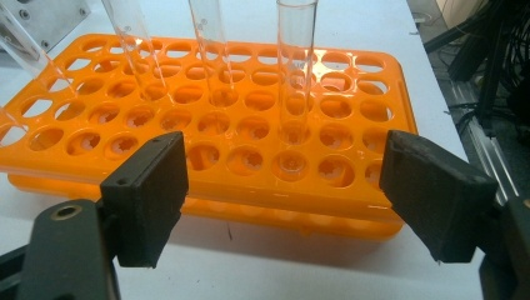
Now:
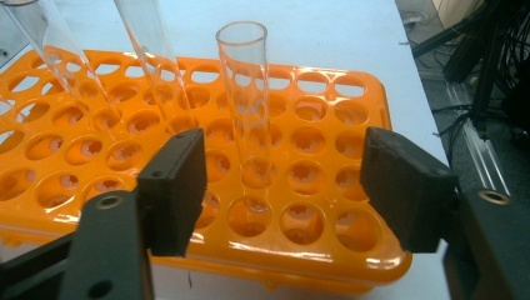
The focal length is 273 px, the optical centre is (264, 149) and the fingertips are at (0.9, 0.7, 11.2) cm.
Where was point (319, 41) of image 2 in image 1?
[334, 32]
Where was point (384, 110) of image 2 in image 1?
[402, 83]
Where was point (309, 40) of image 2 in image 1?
[325, 31]
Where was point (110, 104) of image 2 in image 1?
[161, 79]
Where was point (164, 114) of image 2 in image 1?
[209, 88]
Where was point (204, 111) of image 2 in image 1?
[242, 84]
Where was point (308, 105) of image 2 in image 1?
[332, 81]
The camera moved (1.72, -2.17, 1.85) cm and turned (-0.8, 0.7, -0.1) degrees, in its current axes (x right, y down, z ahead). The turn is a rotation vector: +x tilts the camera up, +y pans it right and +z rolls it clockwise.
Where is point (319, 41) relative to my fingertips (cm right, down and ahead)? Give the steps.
In image 1: (334, 32)
Lens distortion: small
With the camera's turn undone = (334, 32) rotated by (0.8, -0.7, 0.1) degrees = (331, 28)
Shift in y = 28 - 41 = -13 px
Pixels from centre = 28 - 149 = -121 px
Depth = (focal length · move down - pixels from centre · move ahead) / shift = (273 · (-2.17) - (-121) · 1.85) / (-13) = (-592.41 - (-223.85)) / (-13) = -368.56 / (-13) = 28.4 cm
Right of the camera = (x - centre x) · depth / focal length = (319 - 264) · 28.4 / 273 = 5.7 cm
Down from the camera = (y - centre y) · depth / focal length = (41 - 149) · 28.4 / 273 = -11.2 cm
Offset = (right, down, depth) - fingertips = (5.7, -11.2, 28.4) - (0.9, 0.7, 11.2) = (4.8, -11.9, 17.2) cm
Between the fingers? no
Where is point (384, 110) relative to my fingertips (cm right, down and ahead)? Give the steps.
In image 1: (402, 83)
Lens distortion: small
With the camera's turn undone = (402, 83) rotated by (0.8, -0.7, 0.1) degrees = (398, 80)
Shift in y = 80 - 110 = -30 px
Pixels from centre = 80 - 149 = -69 px
Depth = (focal length · move down - pixels from centre · move ahead) / shift = (273 · (-2.17) - (-69) · 1.85) / (-30) = (-592.41 - (-127.65)) / (-30) = -464.76 / (-30) = 15.5 cm
Right of the camera = (x - centre x) · depth / focal length = (384 - 264) · 15.5 / 273 = 6.8 cm
Down from the camera = (y - centre y) · depth / focal length = (110 - 149) · 15.5 / 273 = -2.2 cm
Offset = (right, down, depth) - fingertips = (6.8, -2.2, 15.5) - (0.9, 0.7, 11.2) = (5.9, -2.9, 4.3) cm
Between the fingers? no
